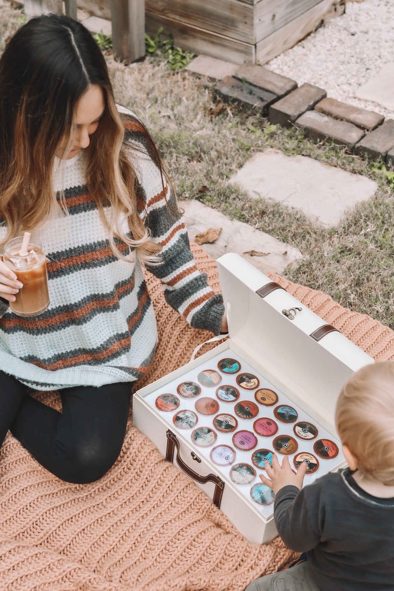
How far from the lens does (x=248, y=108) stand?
10.0 ft

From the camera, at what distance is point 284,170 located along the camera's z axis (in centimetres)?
279

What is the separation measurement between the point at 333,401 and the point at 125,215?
2.29ft

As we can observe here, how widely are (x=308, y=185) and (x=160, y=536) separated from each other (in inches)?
69.6

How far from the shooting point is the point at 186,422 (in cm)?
153

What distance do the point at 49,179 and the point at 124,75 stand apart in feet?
7.14

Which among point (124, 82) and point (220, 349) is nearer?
point (220, 349)

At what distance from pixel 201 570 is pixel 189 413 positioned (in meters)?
0.37

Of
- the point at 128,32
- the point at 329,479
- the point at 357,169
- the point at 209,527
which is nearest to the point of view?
the point at 329,479

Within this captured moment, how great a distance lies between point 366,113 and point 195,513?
227cm

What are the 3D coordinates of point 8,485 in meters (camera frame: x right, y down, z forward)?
(-0.48, 0.49, 1.54)

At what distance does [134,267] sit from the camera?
163cm

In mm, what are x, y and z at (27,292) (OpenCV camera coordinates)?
(-376, -8, 1328)

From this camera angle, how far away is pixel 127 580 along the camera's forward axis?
1360 millimetres

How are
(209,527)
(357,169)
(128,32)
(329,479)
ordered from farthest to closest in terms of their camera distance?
(128,32) → (357,169) → (209,527) → (329,479)

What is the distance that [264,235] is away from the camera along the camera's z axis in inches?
96.9

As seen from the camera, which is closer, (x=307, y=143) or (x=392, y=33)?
(x=307, y=143)

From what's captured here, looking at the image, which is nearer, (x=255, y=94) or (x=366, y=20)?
(x=255, y=94)

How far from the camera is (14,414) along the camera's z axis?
1591 millimetres

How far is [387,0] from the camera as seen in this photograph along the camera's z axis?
3984 millimetres

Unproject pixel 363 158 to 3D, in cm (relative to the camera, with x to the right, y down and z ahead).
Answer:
(79, -65, 284)

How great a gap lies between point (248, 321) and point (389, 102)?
83.2 inches

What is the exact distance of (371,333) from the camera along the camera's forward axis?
198 cm
